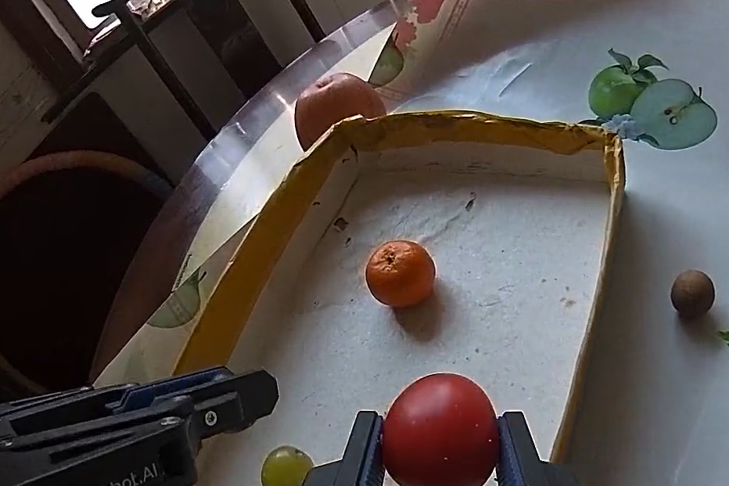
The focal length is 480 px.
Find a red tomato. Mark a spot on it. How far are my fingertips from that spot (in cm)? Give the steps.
Where the fingertips would meet: pixel (441, 433), depth ≈ 12.9 cm
Red tomato: pixel (440, 446), depth ≈ 10.6 cm
Forward = object depth − fingertip depth = 10.6 − 12.9 = -2.3 cm
Right of the fingertips ≈ 0.0 cm
Down from the fingertips ≈ -0.4 cm
Distance = √(forward² + right² + down²) = √((-2.3)² + 0.0² + (-0.4)²) = 2.3 cm
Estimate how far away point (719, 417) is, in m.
0.175
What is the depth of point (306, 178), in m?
0.284
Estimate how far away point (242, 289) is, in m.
0.256
